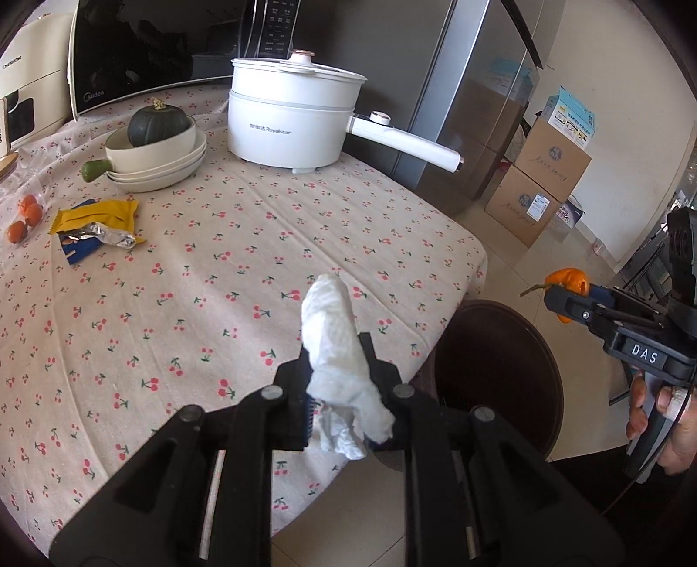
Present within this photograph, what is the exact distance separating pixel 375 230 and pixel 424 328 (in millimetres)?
153

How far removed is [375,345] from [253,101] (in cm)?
36.2

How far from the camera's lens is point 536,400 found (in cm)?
30.6

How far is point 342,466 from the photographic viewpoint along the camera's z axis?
6.71 inches

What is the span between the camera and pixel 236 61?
289 mm

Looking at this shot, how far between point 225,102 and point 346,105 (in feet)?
0.980

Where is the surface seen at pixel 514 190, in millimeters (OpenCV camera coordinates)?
(871, -411, 1061)

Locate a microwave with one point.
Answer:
(153, 48)

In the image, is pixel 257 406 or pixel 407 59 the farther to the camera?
pixel 407 59

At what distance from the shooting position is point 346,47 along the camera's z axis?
500 mm

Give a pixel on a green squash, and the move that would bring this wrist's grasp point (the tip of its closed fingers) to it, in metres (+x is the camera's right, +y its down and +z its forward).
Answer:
[157,126], offset (-0.248, -0.239, 0.138)

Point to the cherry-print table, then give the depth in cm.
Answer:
(218, 271), 24.7 cm

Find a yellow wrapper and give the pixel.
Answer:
(98, 216)

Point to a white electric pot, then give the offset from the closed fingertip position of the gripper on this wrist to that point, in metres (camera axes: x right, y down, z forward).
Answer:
[292, 118], offset (-0.064, -0.260, 0.207)

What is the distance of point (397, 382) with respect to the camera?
0.285 feet

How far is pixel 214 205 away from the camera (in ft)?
1.034

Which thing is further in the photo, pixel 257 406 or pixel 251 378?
pixel 251 378

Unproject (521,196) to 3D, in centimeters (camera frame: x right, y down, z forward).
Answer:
(90.2, -38.0, 104.7)

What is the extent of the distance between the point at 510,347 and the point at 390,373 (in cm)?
39.8

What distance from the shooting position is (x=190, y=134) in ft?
0.998

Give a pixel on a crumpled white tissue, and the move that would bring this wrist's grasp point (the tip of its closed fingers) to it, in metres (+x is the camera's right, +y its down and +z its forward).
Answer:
(336, 340), offset (0.000, -0.012, -0.040)

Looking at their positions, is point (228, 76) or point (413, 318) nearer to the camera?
point (413, 318)

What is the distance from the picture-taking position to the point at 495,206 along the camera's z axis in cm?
116.7
